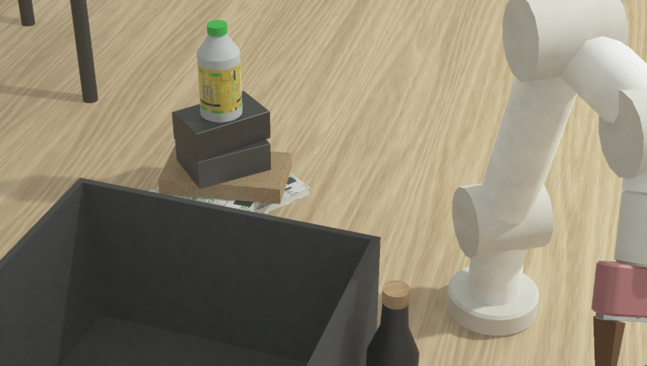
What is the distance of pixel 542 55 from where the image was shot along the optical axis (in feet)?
3.80

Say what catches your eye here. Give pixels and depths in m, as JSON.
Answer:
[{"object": "bottle", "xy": [219, 75], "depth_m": 1.617}]

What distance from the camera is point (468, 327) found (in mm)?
1494

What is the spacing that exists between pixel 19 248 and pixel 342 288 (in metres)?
0.39

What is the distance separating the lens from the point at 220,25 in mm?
1604

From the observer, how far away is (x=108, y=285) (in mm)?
1484

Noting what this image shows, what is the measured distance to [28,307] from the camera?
1327mm

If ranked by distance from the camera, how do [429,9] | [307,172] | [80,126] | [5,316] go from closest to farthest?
[5,316] → [307,172] → [80,126] → [429,9]

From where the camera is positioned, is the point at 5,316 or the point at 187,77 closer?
the point at 5,316

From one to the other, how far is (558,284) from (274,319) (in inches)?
17.15

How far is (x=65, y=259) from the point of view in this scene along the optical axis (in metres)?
1.40

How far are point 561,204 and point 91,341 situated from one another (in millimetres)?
766

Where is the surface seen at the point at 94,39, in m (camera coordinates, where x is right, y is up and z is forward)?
(-0.467, 0.294, 2.256)

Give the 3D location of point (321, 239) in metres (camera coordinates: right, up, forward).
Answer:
(-0.002, -0.067, 1.324)

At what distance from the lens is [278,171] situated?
5.662ft

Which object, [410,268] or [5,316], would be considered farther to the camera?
[410,268]

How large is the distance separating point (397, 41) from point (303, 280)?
3.256 feet

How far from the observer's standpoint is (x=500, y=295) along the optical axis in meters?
1.48
